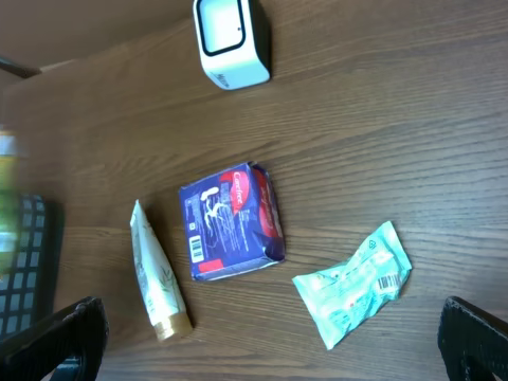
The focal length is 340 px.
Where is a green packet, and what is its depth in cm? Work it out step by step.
Pixel: (345, 291)
Edge pixels: (311, 314), (407, 256)
Apparent size = √((407 - 311)² + (314 - 256)²) = 112 px
Physical size ≈ 12.6 cm
Depth = focal length · physical size / apparent size = 340 · 12.6 / 112 = 38.2 cm
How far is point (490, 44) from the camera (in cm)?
37.2
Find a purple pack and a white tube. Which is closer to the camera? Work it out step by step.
Purple pack: at (228, 202), depth ≈ 42.6 cm
White tube: at (160, 290), depth ≈ 48.1 cm
Depths: 42.6 < 48.1
Answer: purple pack
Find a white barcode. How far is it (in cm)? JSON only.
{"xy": [195, 241], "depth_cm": 44.8}
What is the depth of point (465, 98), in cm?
37.5
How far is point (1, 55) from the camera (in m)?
0.85
